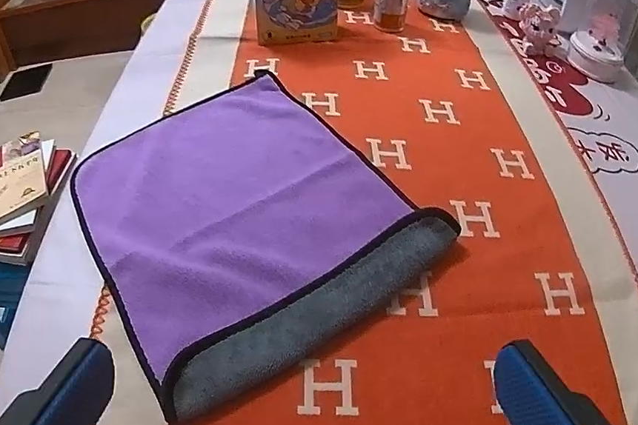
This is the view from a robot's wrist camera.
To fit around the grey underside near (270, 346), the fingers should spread 4 cm.
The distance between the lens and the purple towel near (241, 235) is 42 cm.
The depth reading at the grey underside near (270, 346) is 33 cm.
